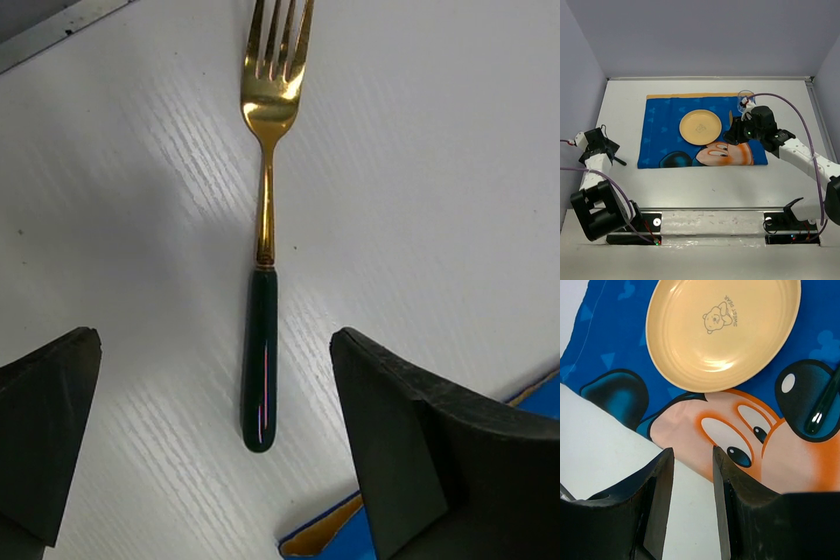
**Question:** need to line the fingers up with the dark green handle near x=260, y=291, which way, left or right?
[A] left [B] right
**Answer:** B

